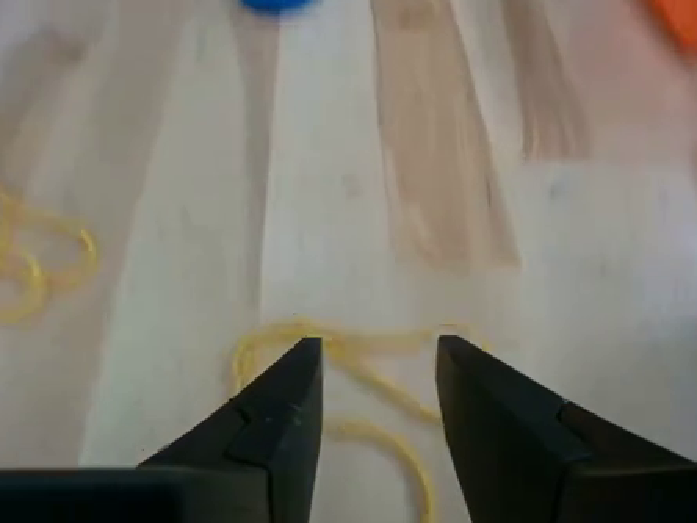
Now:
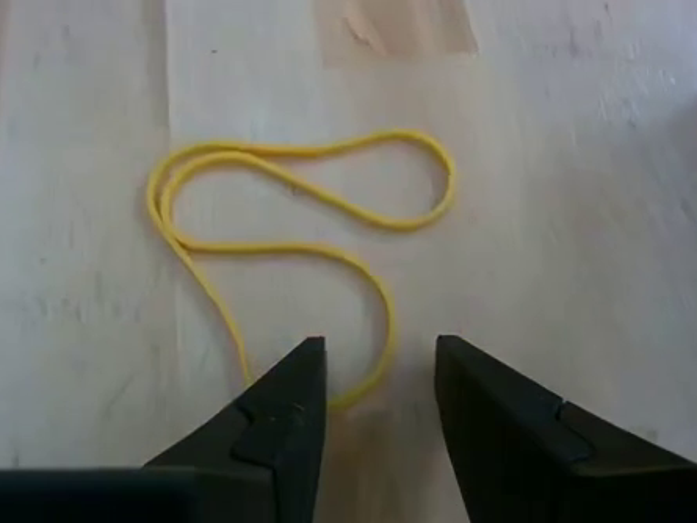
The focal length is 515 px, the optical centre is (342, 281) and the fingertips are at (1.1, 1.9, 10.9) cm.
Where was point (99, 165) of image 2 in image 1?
[197, 331]
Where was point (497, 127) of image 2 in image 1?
[533, 333]
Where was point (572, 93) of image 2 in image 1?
[601, 307]
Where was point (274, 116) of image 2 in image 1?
[346, 306]
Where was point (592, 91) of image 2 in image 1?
[618, 306]
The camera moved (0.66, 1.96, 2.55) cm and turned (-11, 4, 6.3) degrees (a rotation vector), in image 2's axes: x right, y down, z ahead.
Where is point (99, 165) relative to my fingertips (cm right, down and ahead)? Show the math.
In image 1: (197, 331)
Lens distortion: small
Corrected for the turn = (197, 331) rotated by (11, -4, -6.3) degrees = (159, 250)
Shift in y = 250 - 165 = 85 px
Pixels from centre = 250 - 281 = -31 px
Depth = (focal length * move down - pixels from centre * move ahead) / shift = (515 * 1.96 - (-31) * 2.55) / 85 = (1009.4 - (-79.05)) / 85 = 1088.45 / 85 = 12.8 cm
Right of the camera = (x - centre x) * depth / focal length = (99 - 342) * 12.8 / 515 = -6.0 cm
Down from the camera = (y - centre y) * depth / focal length = (165 - 281) * 12.8 / 515 = -2.9 cm
From the fingertips = (right, down, depth) - fingertips = (-6.0, -2.9, 12.8) - (1.1, 1.9, 10.9) = (-7.1, -4.8, 1.9) cm
If I closed now, would that point be between the fingertips? no
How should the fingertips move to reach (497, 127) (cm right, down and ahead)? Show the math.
In image 1: (533, 333)
Lens distortion: small
Corrected for the turn = (533, 333) rotated by (11, -4, -6.3) degrees = (493, 215)
Shift in y = 215 - 127 = 88 px
Pixels from centre = 215 - 281 = -66 px
Depth = (focal length * move down - pixels from centre * move ahead) / shift = (515 * 1.96 - (-66) * 2.55) / 88 = (1009.4 - (-168.3)) / 88 = 1177.7 / 88 = 13.4 cm
Right of the camera = (x - centre x) * depth / focal length = (497 - 342) * 13.4 / 515 = 4.0 cm
Down from the camera = (y - centre y) * depth / focal length = (127 - 281) * 13.4 / 515 = -4.0 cm
From the fingertips = (right, down, depth) - fingertips = (4.0, -4.0, 13.4) - (1.1, 1.9, 10.9) = (2.9, -5.9, 2.5) cm
If I closed now, would that point be between the fingertips? no
